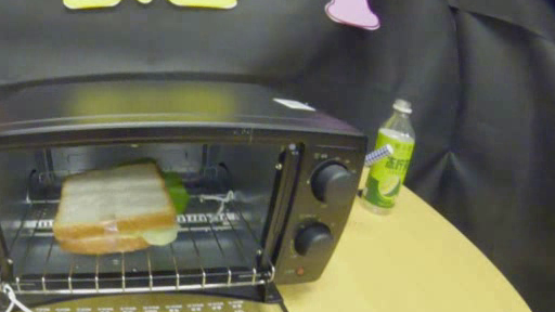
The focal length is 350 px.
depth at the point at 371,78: 85.0 cm
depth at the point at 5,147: 17.5 cm
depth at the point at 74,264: 24.4 cm
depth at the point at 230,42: 67.5 cm
